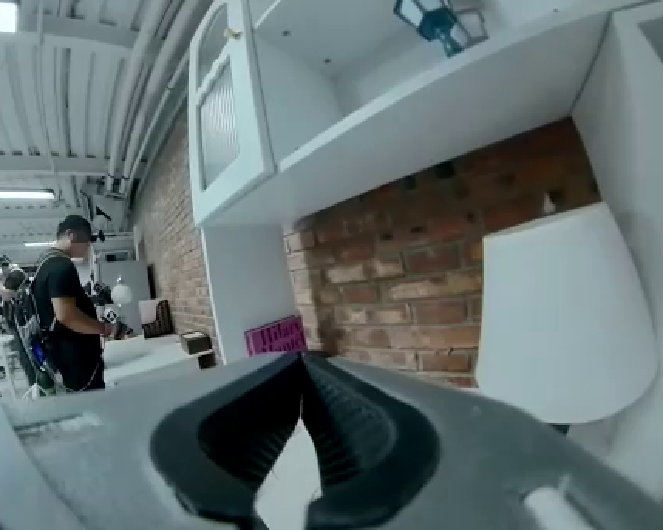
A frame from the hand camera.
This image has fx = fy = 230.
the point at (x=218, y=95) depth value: 0.378 m
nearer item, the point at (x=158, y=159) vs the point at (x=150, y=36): The point at (x=150, y=36)
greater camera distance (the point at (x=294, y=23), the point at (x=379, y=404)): The point at (x=294, y=23)
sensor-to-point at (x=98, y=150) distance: 1.762 m
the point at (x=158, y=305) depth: 1.740 m
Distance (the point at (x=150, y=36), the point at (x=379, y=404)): 1.714 m
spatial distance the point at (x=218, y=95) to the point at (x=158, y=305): 2.008 m
